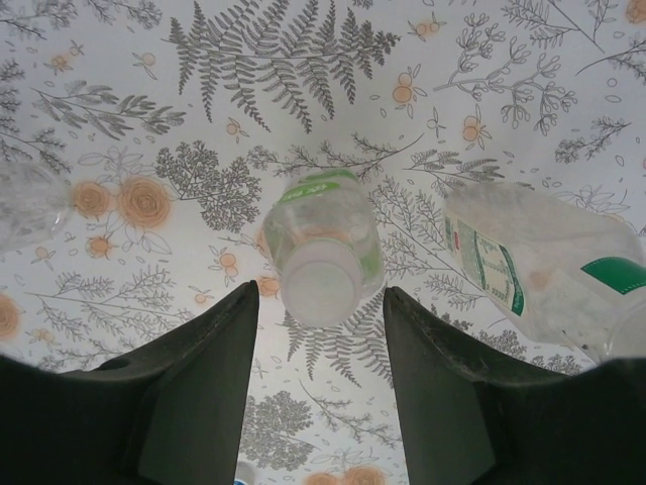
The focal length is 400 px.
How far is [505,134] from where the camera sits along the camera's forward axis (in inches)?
11.43

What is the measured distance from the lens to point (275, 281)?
1.068 ft

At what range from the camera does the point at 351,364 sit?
0.347 m

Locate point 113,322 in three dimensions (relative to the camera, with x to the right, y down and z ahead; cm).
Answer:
(-18.1, 7.0, 33.8)

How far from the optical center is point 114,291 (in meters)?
0.330

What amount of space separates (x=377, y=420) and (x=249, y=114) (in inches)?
11.29

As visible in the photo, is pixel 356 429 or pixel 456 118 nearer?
pixel 456 118

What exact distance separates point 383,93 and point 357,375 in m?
0.234

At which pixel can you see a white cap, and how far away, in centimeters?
(321, 291), 15.7 centimeters

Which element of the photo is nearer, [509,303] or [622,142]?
[509,303]

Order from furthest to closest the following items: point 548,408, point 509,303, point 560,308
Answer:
point 509,303 > point 560,308 > point 548,408

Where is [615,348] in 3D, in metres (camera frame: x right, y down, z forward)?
(0.099, 0.036, 0.133)

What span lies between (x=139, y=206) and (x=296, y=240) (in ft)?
0.597

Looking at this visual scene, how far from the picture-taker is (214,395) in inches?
3.54

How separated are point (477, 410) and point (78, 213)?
337 millimetres

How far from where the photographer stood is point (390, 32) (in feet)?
0.892

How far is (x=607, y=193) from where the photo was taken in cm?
30.2

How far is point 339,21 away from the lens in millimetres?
270
